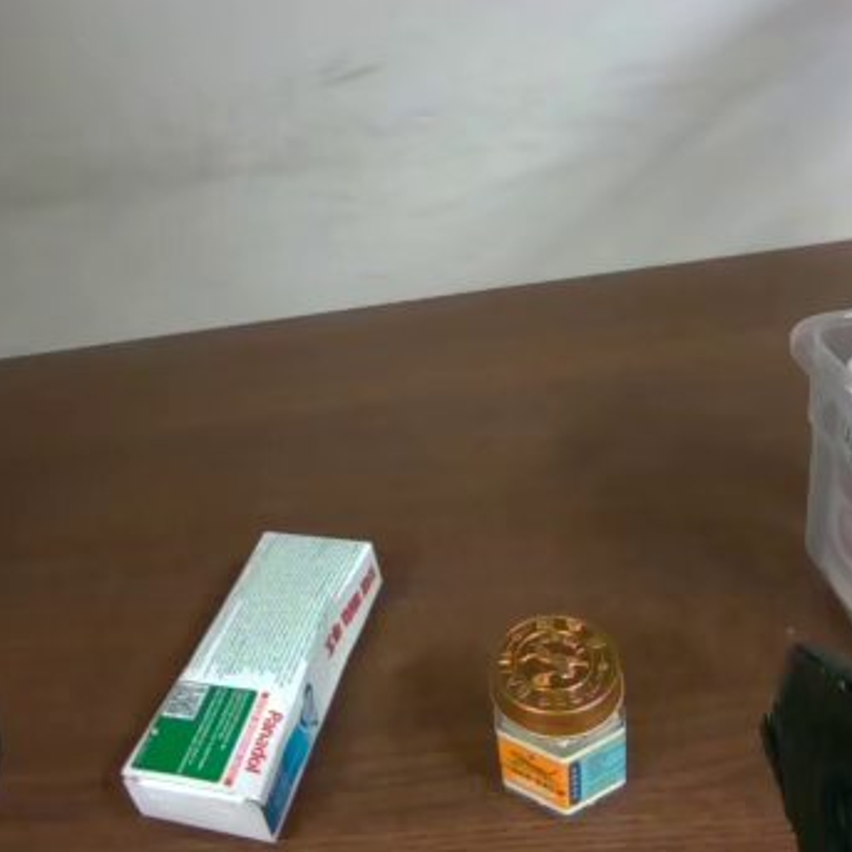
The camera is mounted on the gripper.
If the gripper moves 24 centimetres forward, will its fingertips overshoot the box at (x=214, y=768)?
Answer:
yes
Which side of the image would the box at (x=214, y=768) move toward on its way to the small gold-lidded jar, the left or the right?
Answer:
right
